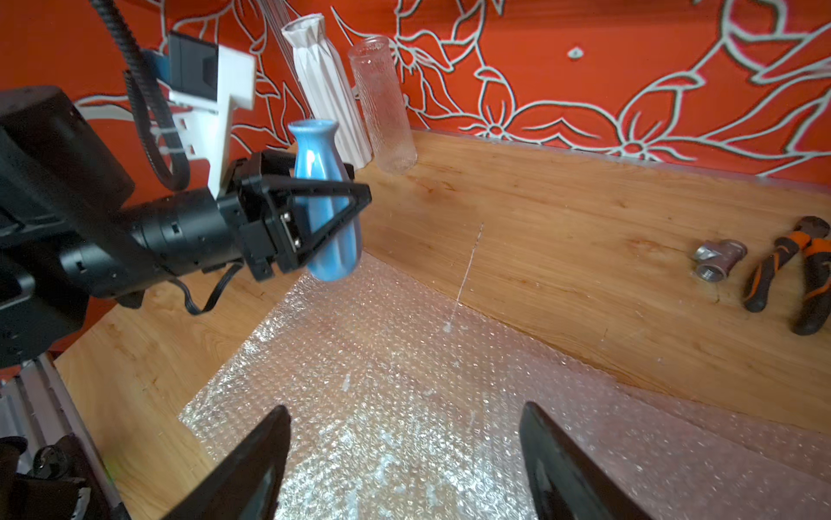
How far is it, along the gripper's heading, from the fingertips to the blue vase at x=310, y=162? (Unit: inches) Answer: 6.8 inches
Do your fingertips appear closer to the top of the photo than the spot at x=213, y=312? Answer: no
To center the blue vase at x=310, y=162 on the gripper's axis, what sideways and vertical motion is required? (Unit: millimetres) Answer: 79 millimetres to the left, then 45 millimetres up
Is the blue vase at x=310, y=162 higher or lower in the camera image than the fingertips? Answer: higher
